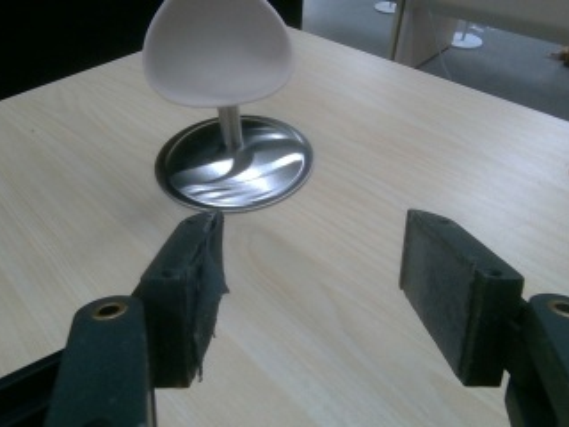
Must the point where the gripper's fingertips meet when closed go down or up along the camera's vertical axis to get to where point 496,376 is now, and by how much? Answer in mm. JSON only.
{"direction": "down", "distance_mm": 25}

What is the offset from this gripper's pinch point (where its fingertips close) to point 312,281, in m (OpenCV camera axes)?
(0.012, 0.041, 0.155)

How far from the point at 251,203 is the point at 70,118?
0.818 feet

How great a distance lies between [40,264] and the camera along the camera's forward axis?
278 mm

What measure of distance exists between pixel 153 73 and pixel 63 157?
18.0 cm

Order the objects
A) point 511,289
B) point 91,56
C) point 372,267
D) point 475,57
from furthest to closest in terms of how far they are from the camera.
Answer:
1. point 475,57
2. point 91,56
3. point 372,267
4. point 511,289

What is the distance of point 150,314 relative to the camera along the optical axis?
0.229ft

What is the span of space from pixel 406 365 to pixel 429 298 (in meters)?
0.16

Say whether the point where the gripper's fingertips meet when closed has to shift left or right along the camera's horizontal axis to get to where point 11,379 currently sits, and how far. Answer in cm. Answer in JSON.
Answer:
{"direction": "left", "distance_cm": 4.9}

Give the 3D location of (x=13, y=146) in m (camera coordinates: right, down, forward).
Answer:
(-0.271, -0.067, 0.380)

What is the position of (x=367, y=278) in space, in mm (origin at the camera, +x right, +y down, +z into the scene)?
(57, 45, 269)

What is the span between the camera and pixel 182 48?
25.3cm

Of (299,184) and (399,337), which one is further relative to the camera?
(299,184)

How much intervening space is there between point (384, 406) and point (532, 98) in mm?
1974

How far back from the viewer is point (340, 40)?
2.17 m

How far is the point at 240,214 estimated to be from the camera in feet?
1.03

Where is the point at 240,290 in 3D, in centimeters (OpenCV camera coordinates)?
(-3.0, 5.2, 26.2)

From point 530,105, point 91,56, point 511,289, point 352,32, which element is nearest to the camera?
point 511,289

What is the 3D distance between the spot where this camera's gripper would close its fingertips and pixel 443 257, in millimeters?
41

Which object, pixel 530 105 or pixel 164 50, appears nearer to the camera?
pixel 164 50

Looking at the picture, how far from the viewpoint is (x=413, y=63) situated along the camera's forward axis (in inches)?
74.36

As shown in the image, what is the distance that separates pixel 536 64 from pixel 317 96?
81.56 inches

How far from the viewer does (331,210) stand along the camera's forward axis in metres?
0.32

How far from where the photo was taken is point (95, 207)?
319 millimetres

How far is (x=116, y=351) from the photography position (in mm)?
56

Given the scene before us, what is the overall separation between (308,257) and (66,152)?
26.4cm

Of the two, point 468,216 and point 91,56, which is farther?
point 91,56
